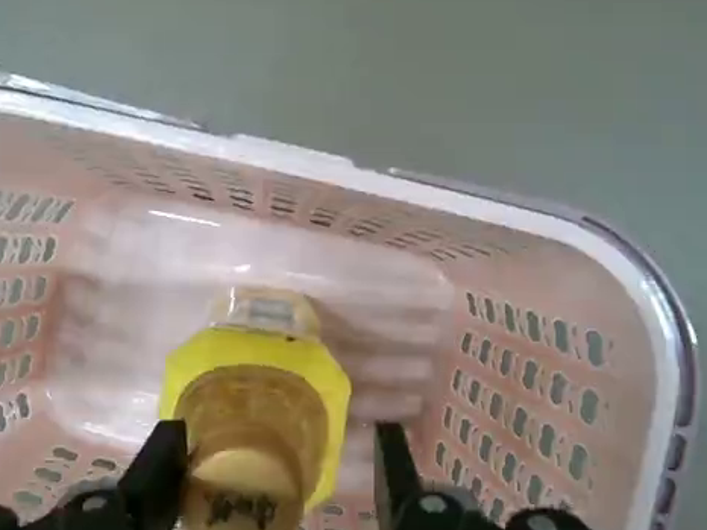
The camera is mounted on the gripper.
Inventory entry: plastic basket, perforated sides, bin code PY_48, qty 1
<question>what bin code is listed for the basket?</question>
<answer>PY_48</answer>
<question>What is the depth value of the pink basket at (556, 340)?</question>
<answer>Approximately 25.4 cm</answer>
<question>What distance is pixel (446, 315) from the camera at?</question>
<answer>Approximately 35.9 cm</answer>
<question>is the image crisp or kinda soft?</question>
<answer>a bit soft and blurry</answer>
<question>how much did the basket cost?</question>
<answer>can't tell from the photo</answer>
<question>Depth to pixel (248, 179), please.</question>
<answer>Approximately 21.8 cm</answer>
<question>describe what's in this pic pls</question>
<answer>A pink perforated plastic basket on a grey-green surface with a yellow and tan bottle-like item in it, and black gripper fingers at the bottom edge.</answer>
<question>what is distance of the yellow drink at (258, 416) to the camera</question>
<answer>Approximately 14.8 cm</answer>
